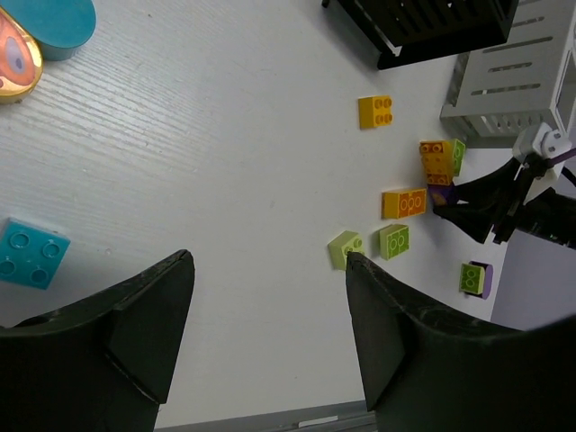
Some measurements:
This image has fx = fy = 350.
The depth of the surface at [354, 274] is 130 millimetres.
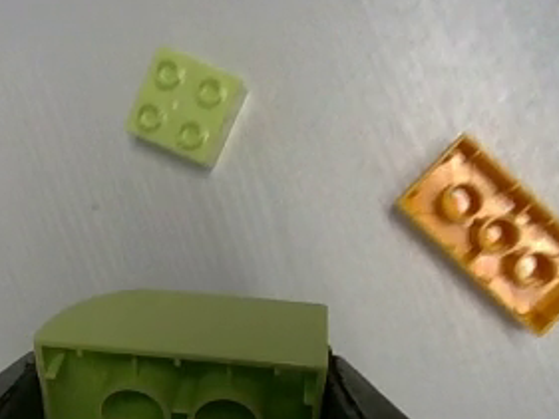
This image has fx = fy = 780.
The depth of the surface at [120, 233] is 292 millimetres.
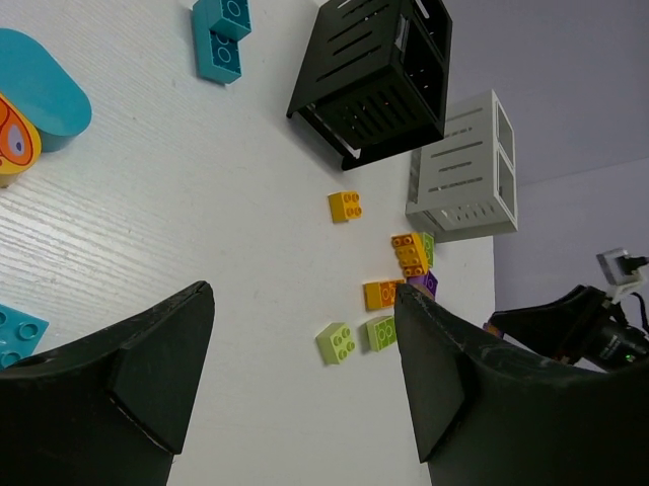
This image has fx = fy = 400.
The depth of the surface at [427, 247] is 581 millimetres.
